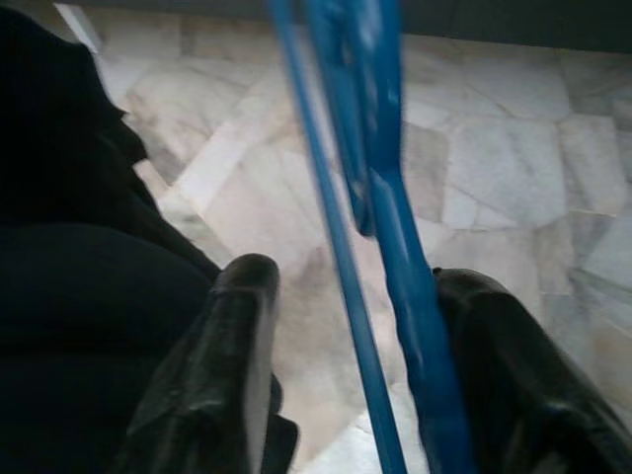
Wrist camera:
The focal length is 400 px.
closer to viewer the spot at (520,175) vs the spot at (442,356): The spot at (442,356).
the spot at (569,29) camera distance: 0.80 m.
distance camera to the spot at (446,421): 0.07 m.
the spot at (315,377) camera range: 0.78 m.
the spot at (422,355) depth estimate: 0.08 m.
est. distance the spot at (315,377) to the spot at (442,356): 0.74 m.
